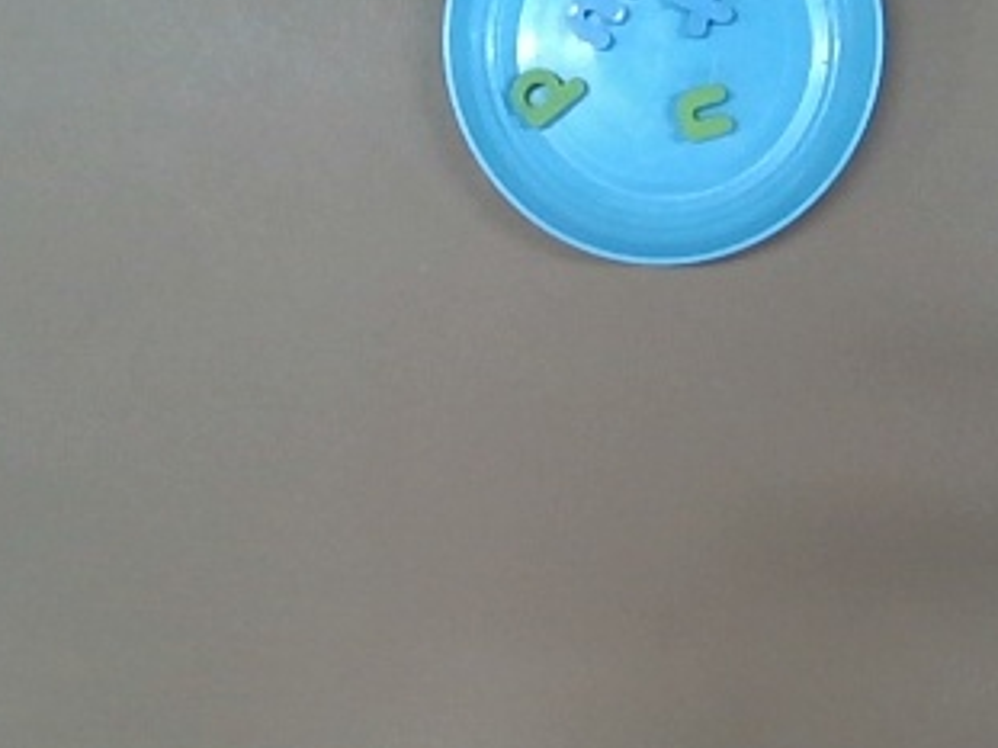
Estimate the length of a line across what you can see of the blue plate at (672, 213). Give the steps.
Real size ~ 20.0 cm
Edge pixels: (444, 38), (884, 38)
Size in pixels = 884 - 444 = 440 px
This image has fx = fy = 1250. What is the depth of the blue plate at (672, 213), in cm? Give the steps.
Depth = focal length * real size / size in pixels = 1250 * 20.0 / 440 = 56.8 cm
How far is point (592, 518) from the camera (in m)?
0.632
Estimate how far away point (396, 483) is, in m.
0.632
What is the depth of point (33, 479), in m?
0.639
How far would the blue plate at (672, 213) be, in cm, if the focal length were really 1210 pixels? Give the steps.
Depth = focal length * real size / size in pixels = 1210 * 20.0 / 440 = 55.0 cm
